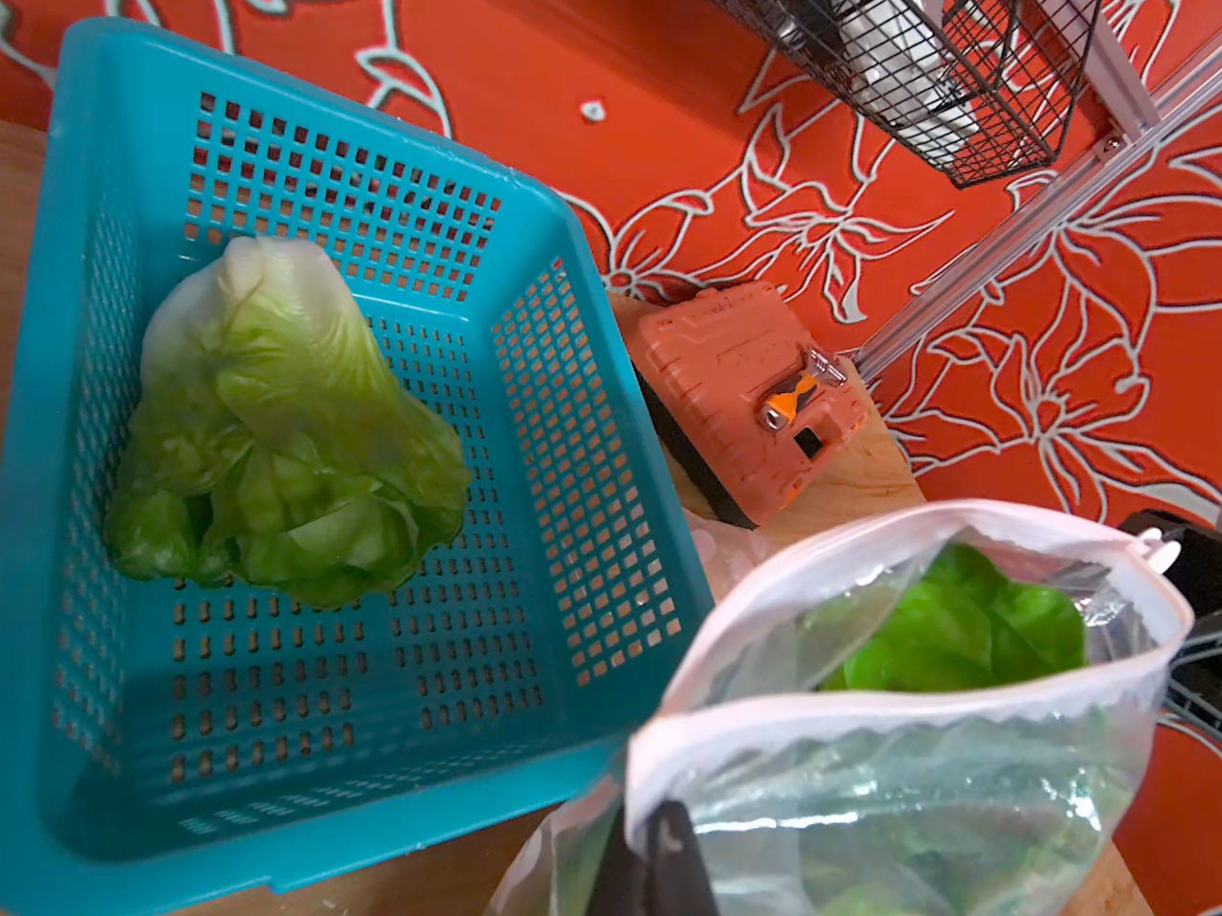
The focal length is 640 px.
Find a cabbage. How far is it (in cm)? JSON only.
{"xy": [295, 476], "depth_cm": 24.6}
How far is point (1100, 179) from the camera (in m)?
0.732
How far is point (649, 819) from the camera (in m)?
0.084
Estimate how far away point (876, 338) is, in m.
0.920
